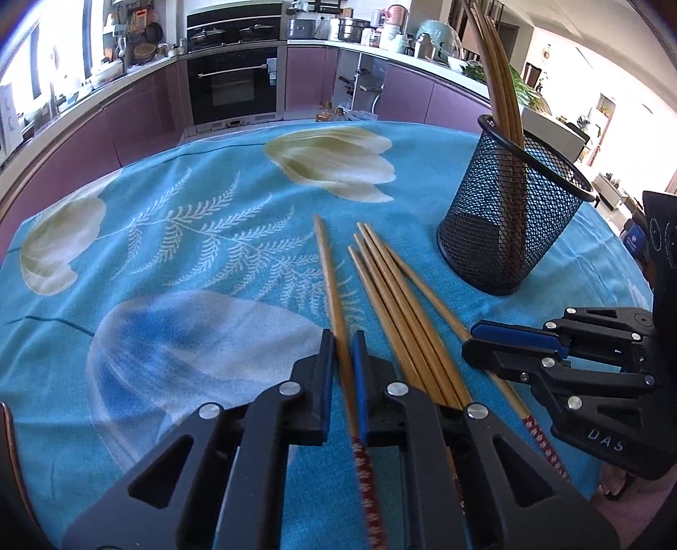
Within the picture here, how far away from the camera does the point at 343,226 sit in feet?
0.595

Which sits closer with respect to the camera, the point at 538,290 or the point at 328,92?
the point at 538,290

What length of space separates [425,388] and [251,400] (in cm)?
8.4

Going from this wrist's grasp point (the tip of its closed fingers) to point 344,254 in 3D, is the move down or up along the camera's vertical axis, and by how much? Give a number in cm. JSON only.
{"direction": "up", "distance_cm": 4.7}

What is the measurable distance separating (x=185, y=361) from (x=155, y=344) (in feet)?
0.072

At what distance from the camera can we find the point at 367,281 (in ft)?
0.504

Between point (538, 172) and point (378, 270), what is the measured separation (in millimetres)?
110

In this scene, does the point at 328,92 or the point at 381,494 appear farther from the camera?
the point at 328,92

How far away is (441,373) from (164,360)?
0.471ft

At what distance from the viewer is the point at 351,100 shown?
155.2 centimetres

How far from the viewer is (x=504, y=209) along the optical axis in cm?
12.3

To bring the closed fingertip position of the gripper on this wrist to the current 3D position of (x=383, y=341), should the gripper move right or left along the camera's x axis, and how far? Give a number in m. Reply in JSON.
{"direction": "right", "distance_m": 0.022}

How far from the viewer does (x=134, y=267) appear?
135 millimetres

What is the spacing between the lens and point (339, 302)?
0.468ft

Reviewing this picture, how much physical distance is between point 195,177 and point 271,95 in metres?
2.236

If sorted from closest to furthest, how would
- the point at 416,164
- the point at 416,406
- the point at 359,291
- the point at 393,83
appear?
the point at 416,406 < the point at 359,291 < the point at 416,164 < the point at 393,83

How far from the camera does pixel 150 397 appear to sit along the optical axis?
0.306ft

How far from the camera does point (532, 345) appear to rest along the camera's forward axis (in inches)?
4.24

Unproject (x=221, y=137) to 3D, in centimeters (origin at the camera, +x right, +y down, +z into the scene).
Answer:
(-12.4, -14.1, 22.3)

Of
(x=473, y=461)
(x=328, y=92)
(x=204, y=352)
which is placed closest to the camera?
(x=473, y=461)

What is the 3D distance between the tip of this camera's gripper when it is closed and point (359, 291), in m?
0.033

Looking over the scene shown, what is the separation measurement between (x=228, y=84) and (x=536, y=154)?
232.3 centimetres

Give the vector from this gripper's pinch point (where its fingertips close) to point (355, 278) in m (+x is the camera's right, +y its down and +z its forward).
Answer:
(0.009, -0.032, 0.025)

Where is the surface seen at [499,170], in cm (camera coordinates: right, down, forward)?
(8.5, -5.5, 11.4)

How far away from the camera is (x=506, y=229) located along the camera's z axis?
0.128 metres

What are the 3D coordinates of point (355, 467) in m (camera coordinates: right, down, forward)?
(0.006, 0.086, 0.092)

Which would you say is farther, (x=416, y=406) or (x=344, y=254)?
(x=344, y=254)
